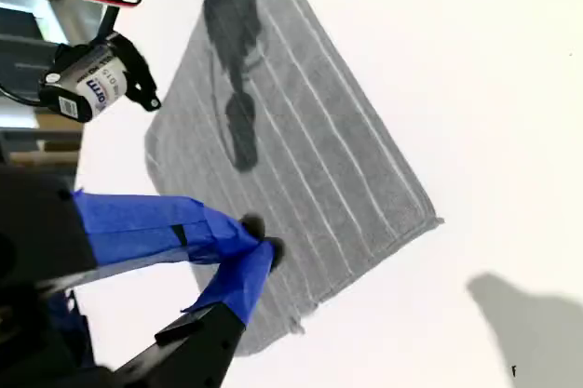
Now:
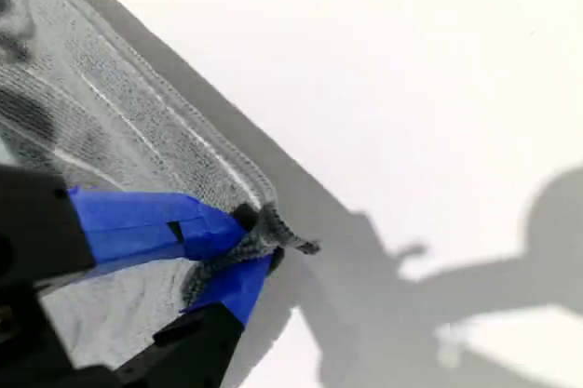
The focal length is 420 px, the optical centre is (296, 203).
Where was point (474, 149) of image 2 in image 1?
[571, 151]
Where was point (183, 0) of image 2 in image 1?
[388, 31]
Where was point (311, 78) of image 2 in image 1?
[464, 90]
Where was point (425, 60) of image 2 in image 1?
[546, 86]
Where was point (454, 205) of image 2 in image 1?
[550, 190]
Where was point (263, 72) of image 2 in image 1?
[431, 82]
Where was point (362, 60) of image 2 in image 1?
[502, 82]
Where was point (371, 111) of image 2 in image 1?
[501, 116]
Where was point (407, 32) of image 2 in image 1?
[537, 66]
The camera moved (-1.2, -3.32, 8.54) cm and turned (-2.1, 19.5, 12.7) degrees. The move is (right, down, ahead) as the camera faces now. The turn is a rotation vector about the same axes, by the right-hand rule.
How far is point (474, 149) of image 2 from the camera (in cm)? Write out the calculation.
Same point in image 1: (571, 151)
Lens distortion: small
Corrected for the turn = (571, 151) rotated by (2.1, -19.5, -12.7) degrees = (384, 106)
Parallax in x = 384 - 474 = -90 px
Pixels from centre = 384 - 296 = 88 px
Depth = (focal length · move right - pixels from centre · move ahead) / parallax = (420 · (-1.2) - 88 · 8.54) / (-90) = (-504 - 751.52) / (-90) = -1255.52 / (-90) = 14.0 cm
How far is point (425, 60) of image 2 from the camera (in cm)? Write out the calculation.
Same point in image 1: (546, 86)
Lens distortion: small
Corrected for the turn = (546, 86) rotated by (2.1, -19.5, -12.7) degrees = (354, 52)
Parallax in x = 354 - 425 = -71 px
Pixels from centre = 354 - 296 = 58 px
Depth = (focal length · move right - pixels from centre · move ahead) / parallax = (420 · (-1.2) - 58 · 8.54) / (-71) = (-504 - 495.32) / (-71) = -999.32 / (-71) = 14.1 cm
